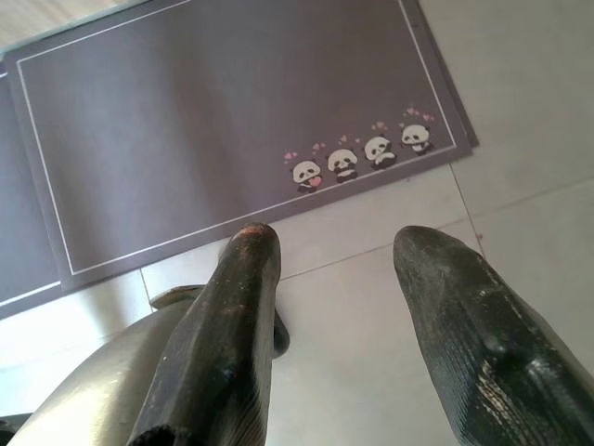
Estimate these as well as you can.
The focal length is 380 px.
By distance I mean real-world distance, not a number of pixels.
The distance of the point at (x=307, y=296) from the point at (x=279, y=212) is about 152 mm.
Judging by eye, the point at (x=483, y=422) is 61 mm from the camera.
The distance from the camera to the point at (x=307, y=296) is 639 mm.
